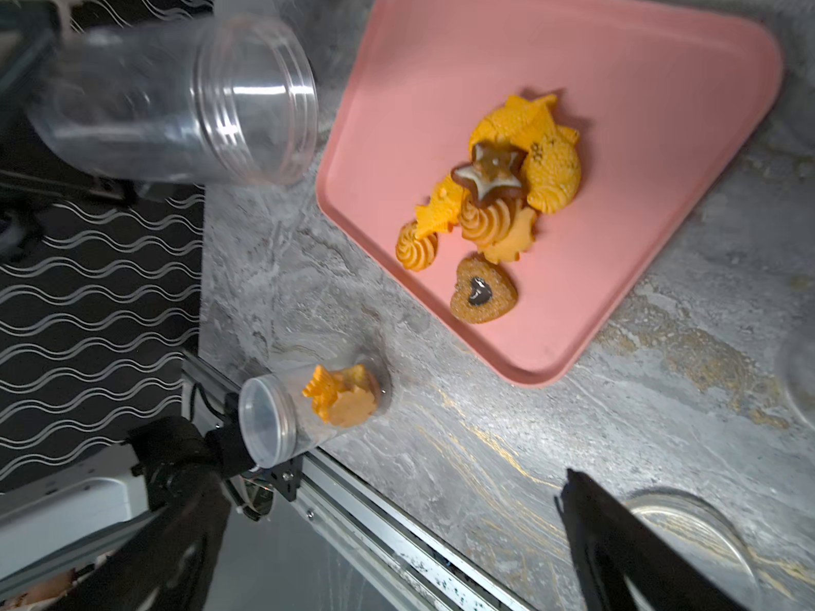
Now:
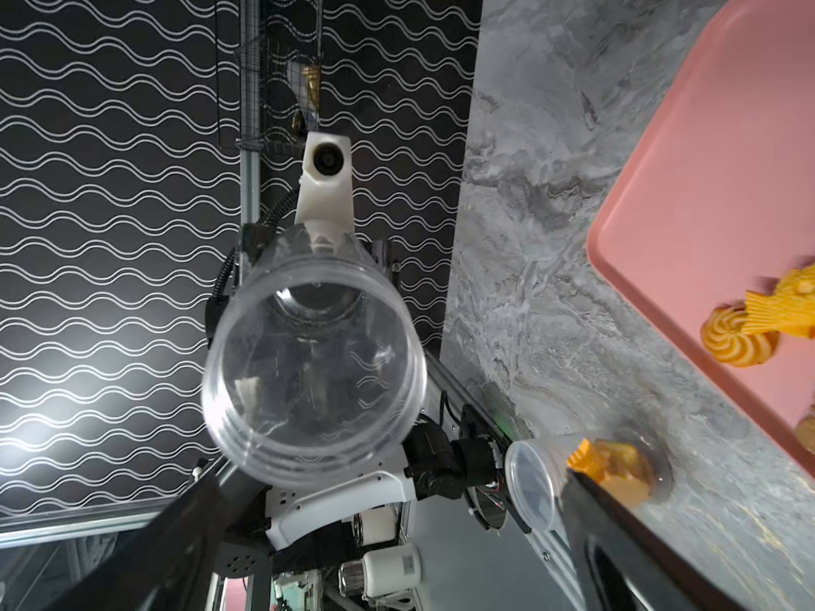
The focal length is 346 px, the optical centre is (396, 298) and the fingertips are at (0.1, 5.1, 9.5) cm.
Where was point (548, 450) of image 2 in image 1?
[282, 383]
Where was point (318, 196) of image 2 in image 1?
out of view
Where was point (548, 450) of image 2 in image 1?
[281, 383]
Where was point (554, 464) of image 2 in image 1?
[287, 396]
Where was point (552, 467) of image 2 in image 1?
[283, 399]
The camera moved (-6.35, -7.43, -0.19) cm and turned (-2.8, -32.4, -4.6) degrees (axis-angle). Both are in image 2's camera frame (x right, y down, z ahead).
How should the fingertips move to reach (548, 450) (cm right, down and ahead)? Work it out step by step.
Same point in image 1: (282, 383)
Lens distortion: small
Corrected for the turn = (282, 383) rotated by (2.8, 32.4, 4.6) degrees = (478, 362)
Parallax in y = 362 - 450 = -88 px
Pixels from centre = 362 - 298 = 64 px
Depth = (focal length × move down - pixels from centre × move ahead) / parallax = (346 × (-7.43) - 64 × (-0.19)) / (-88) = (-2570.78 - (-12.16)) / (-88) = -2558.62 / (-88) = 29.1 cm
Right of the camera ≈ 12.8 cm
Down from the camera ≈ 12.0 cm
Offset = (right, down, depth) - fingertips = (12.8, 12.0, 29.1) - (0.1, 5.1, 9.5) = (12.7, 6.9, 19.6) cm
Between the fingers? no
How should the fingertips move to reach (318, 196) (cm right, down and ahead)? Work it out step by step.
Same point in image 1: out of view, so can't triangulate
Depth ≈ 25.8 cm
Right of the camera ≈ -5.8 cm
Down from the camera ≈ -7.1 cm
Offset = (right, down, depth) - fingertips = (-5.8, -7.1, 25.8) - (0.1, 5.1, 9.5) = (-5.9, -12.2, 16.3) cm
Between the fingers? no
